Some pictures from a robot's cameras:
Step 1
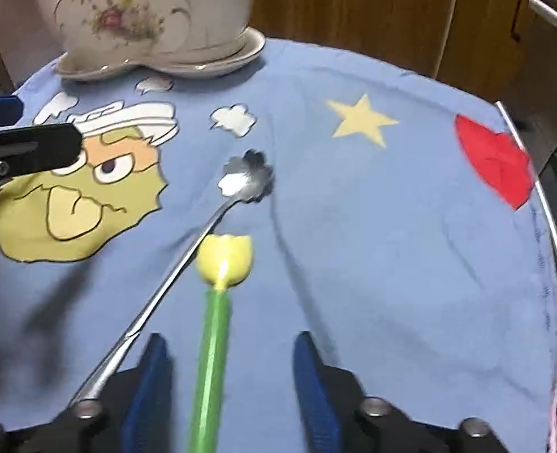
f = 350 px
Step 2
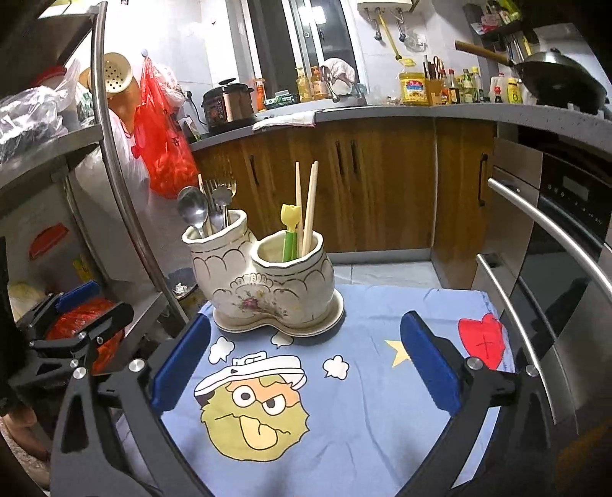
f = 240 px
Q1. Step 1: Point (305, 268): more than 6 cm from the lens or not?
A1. Yes

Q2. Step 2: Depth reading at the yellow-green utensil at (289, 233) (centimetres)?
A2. 27.9 cm

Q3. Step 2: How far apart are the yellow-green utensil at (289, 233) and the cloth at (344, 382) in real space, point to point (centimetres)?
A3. 18.3 cm

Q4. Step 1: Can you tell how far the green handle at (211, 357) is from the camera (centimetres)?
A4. 12.0 cm

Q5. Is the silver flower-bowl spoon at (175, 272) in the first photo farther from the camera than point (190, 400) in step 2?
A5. No

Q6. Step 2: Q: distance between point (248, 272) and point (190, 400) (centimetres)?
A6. 17.8 cm

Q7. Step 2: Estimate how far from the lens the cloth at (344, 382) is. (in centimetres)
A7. 22.3 cm

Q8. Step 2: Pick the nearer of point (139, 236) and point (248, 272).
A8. Point (248, 272)

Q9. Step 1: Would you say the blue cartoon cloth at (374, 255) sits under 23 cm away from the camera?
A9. Yes

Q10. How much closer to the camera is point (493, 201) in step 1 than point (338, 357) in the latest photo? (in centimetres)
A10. 6.6 cm

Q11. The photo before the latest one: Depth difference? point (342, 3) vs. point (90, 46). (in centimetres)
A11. 65.4 cm

